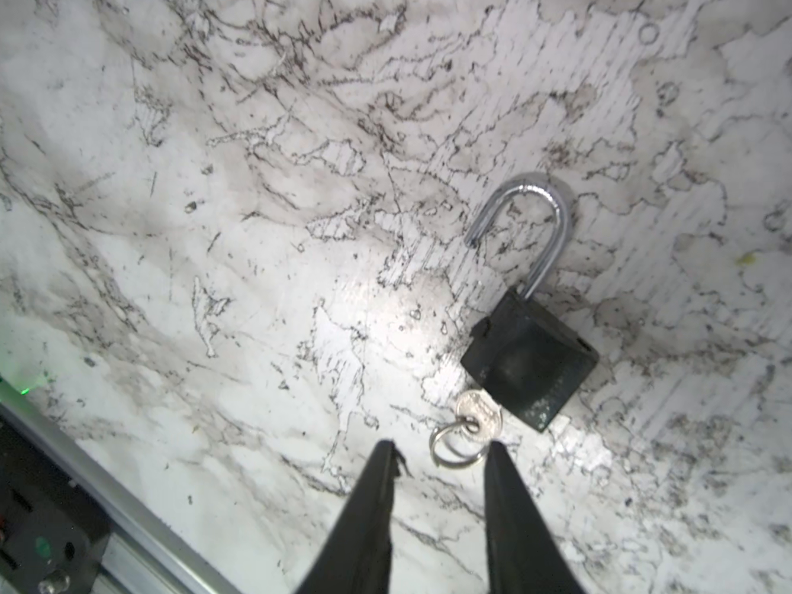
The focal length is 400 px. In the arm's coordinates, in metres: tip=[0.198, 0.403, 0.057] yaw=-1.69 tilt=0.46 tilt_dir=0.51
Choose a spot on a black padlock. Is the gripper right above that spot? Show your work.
Black padlock: pixel (528, 366)
Going straight down, the gripper lands at: (474, 385)
Error right in the picture ≈ 0.020 m
Error up in the picture ≈ 0.013 m
Picture right, in the arm's axes = (cos(yaw), sin(yaw)) = (cos(-1.69), sin(-1.69)) = (-0.119, -0.993)
Picture up, in the arm's axes = (-sin(yaw), cos(yaw)) = (0.993, -0.119)
Move = error right · picture right + error up · picture up = 0.020 · (-0.119, -0.993) + 0.013 · (0.993, -0.119) = (0.011, -0.021) m
Goal = tip + move = (0.198, 0.403) + (0.011, -0.021) = (0.209, 0.382) m
Length of the move = √(0.011² + (-0.021)²) = 0.024 m
Lined up (within 0.02 m)? 0.024 ≥ 0.02, so no
